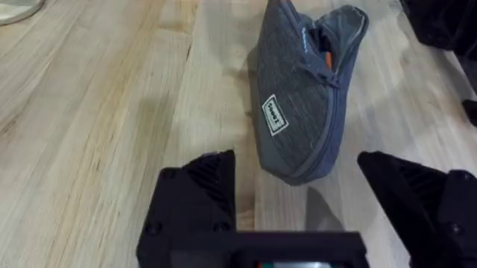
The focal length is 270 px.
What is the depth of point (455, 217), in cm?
12.7
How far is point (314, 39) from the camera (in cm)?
34.4
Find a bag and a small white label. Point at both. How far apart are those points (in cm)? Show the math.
Bag: pixel (299, 96), depth ~ 24.3 cm
Small white label: pixel (277, 122), depth ~ 26.0 cm
Offset across the image ~ 2.8 cm
Depth offset = 26.0 - 24.3 = 1.7 cm
Total distance = sqrt(offset across the image**2 + depth offset**2) = sqrt(2.8**2 + 1.7**2) = 3.3 cm
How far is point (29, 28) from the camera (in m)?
0.306
